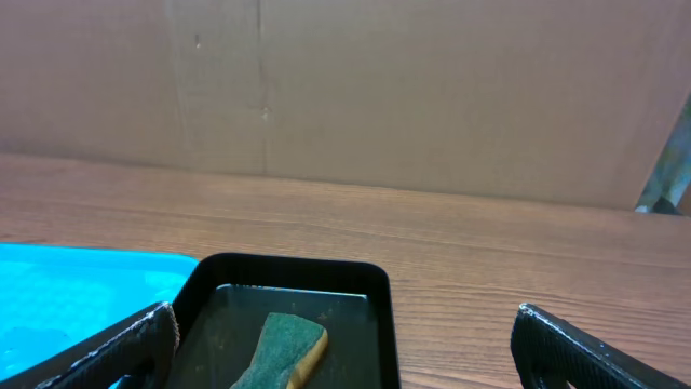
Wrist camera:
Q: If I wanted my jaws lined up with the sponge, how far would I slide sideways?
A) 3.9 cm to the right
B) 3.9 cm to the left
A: B
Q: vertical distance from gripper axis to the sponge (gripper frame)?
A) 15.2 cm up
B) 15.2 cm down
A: B
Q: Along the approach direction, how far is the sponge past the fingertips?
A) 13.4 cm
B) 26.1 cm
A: A
